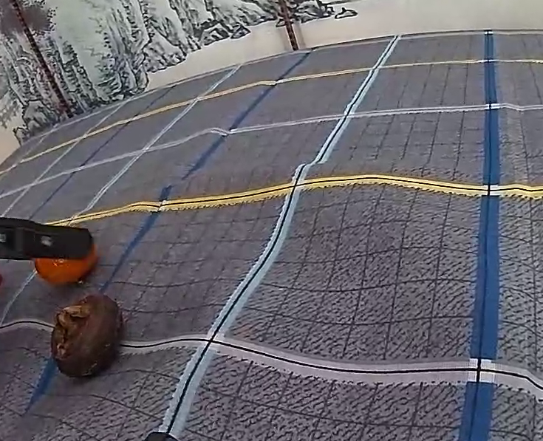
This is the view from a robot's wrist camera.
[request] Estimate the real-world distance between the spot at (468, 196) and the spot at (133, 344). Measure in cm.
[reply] About 17.6 cm apart.
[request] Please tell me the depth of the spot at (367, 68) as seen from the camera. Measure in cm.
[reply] It's roughly 41.6 cm from the lens.
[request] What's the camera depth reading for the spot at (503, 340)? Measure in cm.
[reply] 13.6 cm or so.
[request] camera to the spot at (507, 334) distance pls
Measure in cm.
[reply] About 13.8 cm from the camera.
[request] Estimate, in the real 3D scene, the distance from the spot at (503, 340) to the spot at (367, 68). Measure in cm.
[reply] ~33.8 cm
